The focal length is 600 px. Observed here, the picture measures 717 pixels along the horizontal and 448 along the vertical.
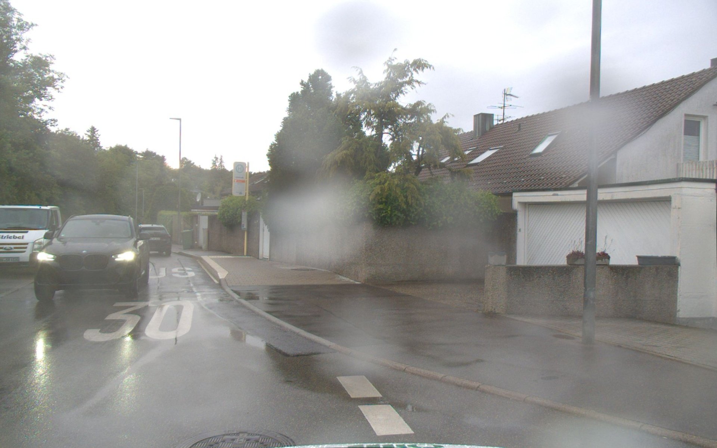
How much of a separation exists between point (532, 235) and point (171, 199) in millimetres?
39847

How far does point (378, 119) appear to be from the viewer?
16.3m

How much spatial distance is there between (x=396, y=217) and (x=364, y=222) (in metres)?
0.85

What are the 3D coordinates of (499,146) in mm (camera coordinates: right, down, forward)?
(5801, -3004, 25867)

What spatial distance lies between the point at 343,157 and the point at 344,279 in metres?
3.01

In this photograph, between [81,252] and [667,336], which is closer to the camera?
[667,336]

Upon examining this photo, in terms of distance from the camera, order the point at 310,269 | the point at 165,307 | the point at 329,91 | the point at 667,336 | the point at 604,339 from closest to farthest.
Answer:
the point at 604,339 < the point at 667,336 < the point at 165,307 < the point at 310,269 < the point at 329,91

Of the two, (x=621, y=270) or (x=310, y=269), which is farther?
(x=310, y=269)

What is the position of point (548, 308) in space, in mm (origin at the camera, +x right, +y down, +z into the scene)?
(3279, 1508, 10754)

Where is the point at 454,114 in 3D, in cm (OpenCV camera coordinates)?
(228, -256, 1527)

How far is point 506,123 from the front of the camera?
3050 centimetres

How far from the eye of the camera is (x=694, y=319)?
37.7 feet

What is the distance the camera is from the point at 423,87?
16.2m

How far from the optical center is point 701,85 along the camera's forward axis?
18.4m

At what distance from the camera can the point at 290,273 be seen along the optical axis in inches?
637

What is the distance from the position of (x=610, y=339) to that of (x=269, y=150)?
12.9m

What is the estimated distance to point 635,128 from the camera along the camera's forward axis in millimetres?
17973

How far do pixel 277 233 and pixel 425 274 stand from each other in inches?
288

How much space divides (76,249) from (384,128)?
791cm

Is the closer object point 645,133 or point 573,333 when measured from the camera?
point 573,333

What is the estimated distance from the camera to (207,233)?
104ft

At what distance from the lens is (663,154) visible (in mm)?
18102

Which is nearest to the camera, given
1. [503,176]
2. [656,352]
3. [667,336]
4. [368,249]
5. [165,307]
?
[656,352]
